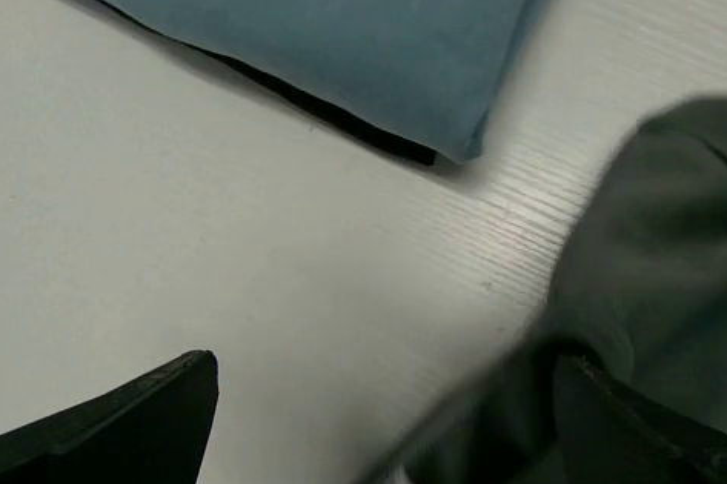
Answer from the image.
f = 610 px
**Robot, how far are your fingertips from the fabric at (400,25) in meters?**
0.118 m.

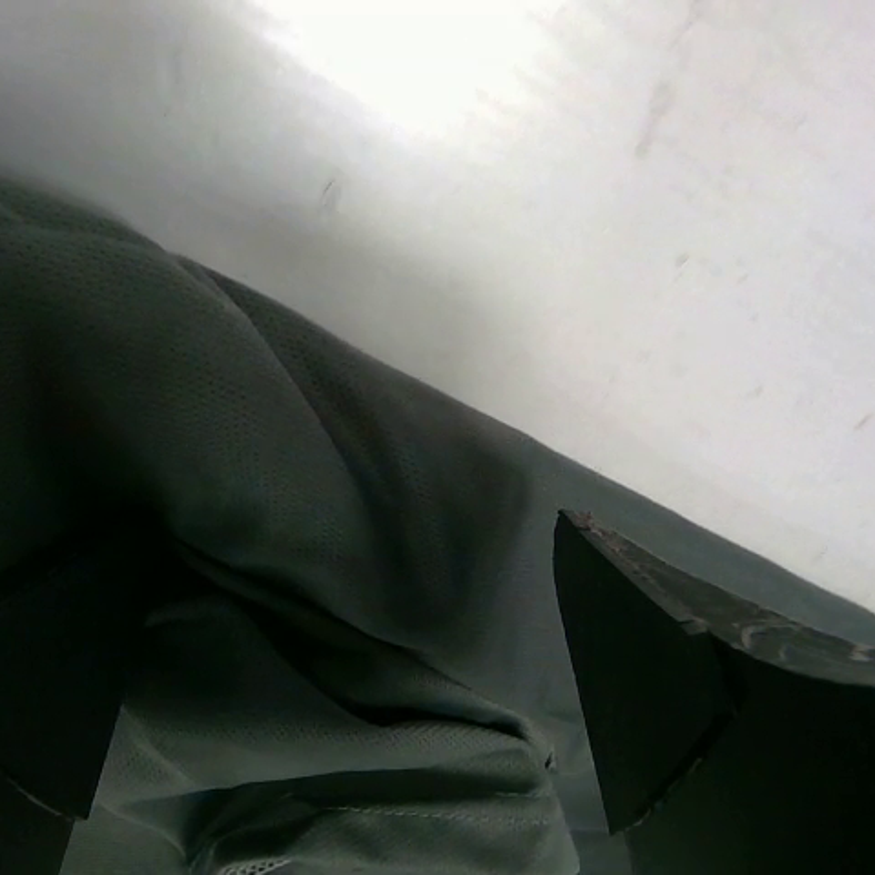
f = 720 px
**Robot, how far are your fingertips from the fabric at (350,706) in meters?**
0.055 m.

